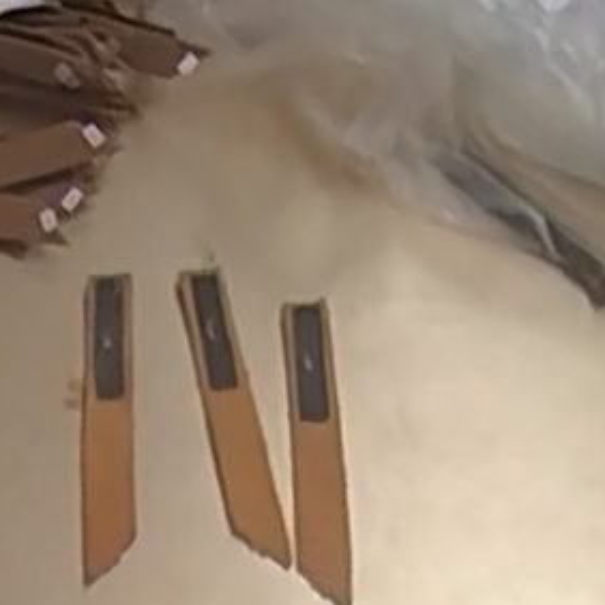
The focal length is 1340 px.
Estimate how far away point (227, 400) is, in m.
0.453
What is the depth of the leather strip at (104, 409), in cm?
44.9
